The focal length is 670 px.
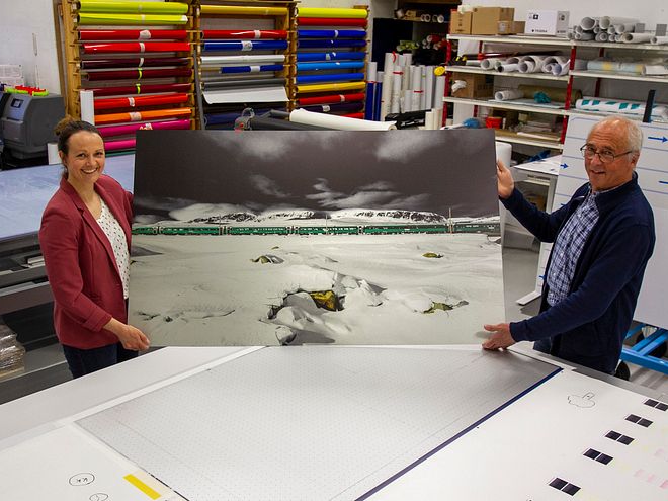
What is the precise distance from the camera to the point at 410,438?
1.73 m

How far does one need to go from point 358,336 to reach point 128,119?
14.1 ft

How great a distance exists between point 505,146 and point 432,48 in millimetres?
3218

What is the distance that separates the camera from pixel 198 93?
536 cm

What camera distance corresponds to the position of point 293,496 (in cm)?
150

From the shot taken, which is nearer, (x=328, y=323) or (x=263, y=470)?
(x=263, y=470)

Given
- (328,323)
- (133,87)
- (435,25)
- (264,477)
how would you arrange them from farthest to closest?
(435,25) → (133,87) → (328,323) → (264,477)

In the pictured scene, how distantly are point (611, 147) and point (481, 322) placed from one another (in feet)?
2.24

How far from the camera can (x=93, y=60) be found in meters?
5.44

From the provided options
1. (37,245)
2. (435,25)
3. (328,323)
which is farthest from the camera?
(435,25)

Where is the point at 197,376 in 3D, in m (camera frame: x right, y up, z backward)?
(-0.42, -0.39, -2.06)

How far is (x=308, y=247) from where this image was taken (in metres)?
2.10

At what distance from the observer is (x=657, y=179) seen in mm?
3724

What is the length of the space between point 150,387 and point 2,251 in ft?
5.18

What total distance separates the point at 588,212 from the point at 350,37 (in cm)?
593

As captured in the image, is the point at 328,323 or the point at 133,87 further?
the point at 133,87

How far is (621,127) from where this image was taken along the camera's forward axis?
6.78ft

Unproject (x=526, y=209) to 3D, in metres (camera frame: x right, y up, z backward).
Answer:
(0.73, 0.16, -2.49)

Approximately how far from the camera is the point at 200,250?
82.6 inches

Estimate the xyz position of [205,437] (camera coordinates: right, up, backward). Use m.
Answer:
(-0.33, -0.48, -1.73)

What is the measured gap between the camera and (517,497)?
1519 mm

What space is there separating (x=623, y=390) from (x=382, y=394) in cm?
74

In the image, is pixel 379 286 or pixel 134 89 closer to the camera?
pixel 379 286
